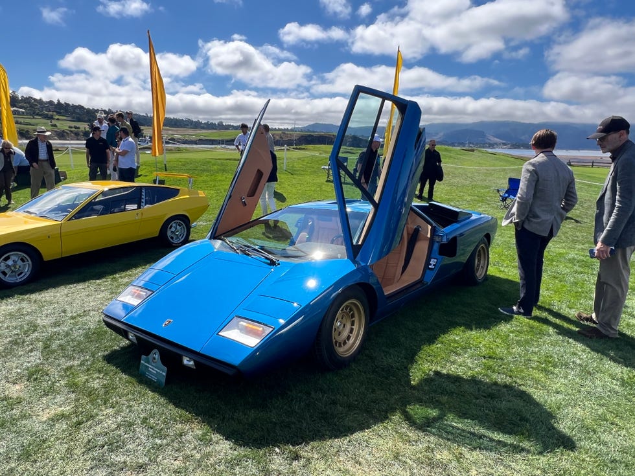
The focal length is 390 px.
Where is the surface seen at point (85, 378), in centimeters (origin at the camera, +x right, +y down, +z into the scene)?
(-168, 102, 283)

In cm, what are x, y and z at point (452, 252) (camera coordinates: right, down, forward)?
(148, 16, 428)

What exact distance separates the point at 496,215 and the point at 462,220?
627cm

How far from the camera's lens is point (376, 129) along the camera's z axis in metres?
3.68

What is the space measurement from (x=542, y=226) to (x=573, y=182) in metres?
0.61

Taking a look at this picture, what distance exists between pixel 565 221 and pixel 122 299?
10.2 metres

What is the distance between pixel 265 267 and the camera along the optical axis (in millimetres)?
3082

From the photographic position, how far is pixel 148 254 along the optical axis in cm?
611

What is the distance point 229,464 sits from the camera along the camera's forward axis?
6.83 ft

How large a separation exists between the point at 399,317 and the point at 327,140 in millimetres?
1938

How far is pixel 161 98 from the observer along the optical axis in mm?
12633

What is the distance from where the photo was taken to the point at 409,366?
10.1 feet

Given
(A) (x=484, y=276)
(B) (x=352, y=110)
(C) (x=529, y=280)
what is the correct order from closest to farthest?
(B) (x=352, y=110) < (C) (x=529, y=280) < (A) (x=484, y=276)

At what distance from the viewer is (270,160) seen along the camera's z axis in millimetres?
4316

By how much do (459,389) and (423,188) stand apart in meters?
9.85

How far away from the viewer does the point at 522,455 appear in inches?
87.3

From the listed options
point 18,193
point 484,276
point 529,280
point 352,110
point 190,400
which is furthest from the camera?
point 18,193

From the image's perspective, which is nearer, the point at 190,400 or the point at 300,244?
the point at 190,400

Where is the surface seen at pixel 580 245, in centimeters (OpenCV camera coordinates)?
(509, 14, 757)

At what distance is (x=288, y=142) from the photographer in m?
19.8

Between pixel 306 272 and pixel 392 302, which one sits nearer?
pixel 306 272

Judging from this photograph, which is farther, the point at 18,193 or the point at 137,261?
the point at 18,193

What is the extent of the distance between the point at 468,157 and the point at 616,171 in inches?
1141
